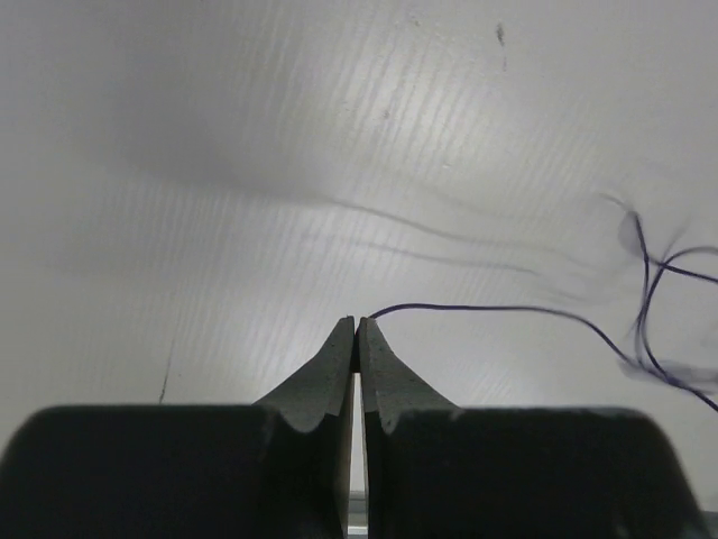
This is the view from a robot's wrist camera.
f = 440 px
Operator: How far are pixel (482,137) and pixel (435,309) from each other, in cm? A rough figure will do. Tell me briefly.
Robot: The distance separating pixel (482,137) and pixel (435,309) is roughly 9cm.
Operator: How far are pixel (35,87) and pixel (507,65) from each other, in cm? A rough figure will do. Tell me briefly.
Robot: The distance separating pixel (35,87) and pixel (507,65) is roughly 17cm.
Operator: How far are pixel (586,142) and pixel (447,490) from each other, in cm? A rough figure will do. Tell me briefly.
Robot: The distance separating pixel (586,142) and pixel (447,490) is roughly 20cm.
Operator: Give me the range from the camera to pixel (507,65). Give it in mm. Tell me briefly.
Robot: Pixel (507,65) sits 164mm from the camera.
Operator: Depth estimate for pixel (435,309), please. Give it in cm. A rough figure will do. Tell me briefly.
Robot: From the viewpoint of this photo, pixel (435,309) is 22cm away.
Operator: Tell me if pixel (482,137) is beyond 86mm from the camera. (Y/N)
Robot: Y.
